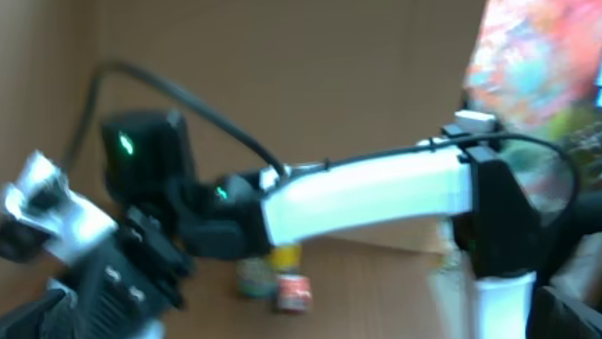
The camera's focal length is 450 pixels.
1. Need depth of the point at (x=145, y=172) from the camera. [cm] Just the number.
36.7
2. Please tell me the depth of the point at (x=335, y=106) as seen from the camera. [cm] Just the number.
96.2
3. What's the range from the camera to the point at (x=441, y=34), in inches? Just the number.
35.4
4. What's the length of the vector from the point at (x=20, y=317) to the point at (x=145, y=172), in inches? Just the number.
11.7
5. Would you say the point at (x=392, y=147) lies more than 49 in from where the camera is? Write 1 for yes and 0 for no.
0
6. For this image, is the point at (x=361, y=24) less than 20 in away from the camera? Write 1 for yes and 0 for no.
0
